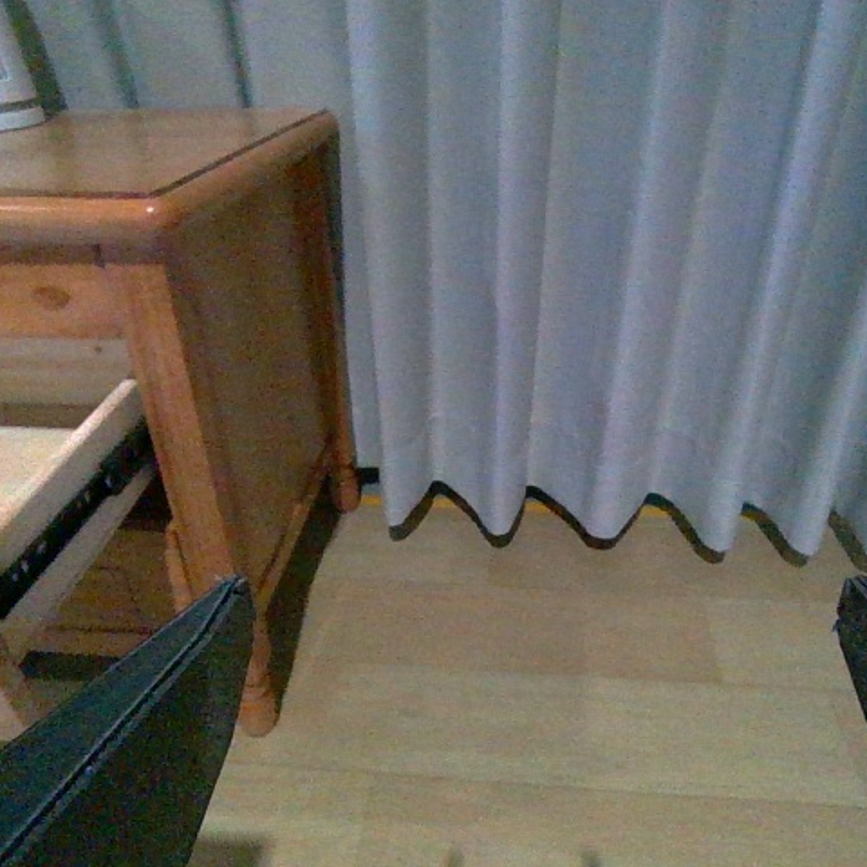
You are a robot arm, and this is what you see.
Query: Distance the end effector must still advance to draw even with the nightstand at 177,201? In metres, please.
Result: The remaining forward travel before the fingers are even with the nightstand at 177,201 is 0.367 metres.
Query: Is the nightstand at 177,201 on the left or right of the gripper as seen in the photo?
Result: Compared with the jaws, the nightstand at 177,201 is off to the left.
